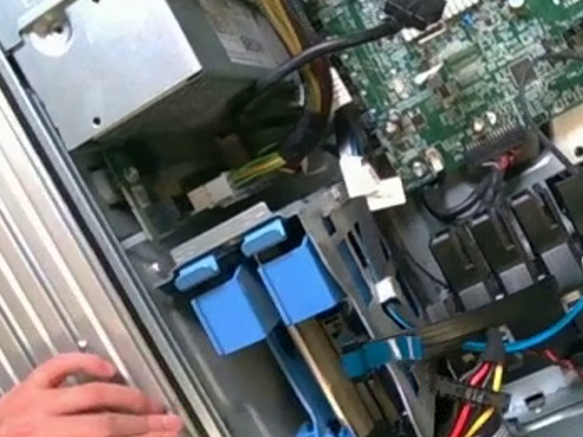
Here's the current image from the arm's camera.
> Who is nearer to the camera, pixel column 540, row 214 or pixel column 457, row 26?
Pixel column 540, row 214 is closer to the camera.
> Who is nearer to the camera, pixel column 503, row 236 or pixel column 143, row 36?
Pixel column 143, row 36 is closer to the camera.
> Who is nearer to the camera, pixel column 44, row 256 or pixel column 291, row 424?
Pixel column 291, row 424 is closer to the camera.
